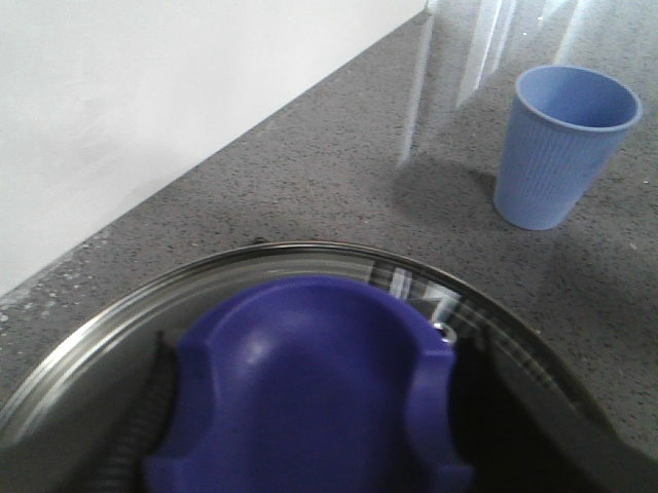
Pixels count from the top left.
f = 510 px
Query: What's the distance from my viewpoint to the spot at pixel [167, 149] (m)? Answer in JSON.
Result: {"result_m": 0.390}
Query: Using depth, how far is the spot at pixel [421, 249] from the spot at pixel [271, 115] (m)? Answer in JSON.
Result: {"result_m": 0.207}
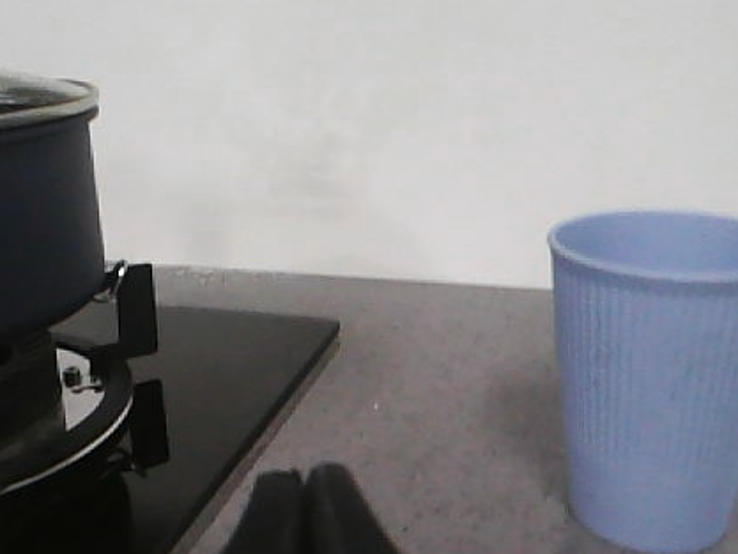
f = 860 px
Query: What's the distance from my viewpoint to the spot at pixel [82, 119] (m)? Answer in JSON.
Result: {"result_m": 0.356}
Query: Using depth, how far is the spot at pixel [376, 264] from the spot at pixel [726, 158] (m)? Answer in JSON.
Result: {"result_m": 0.232}
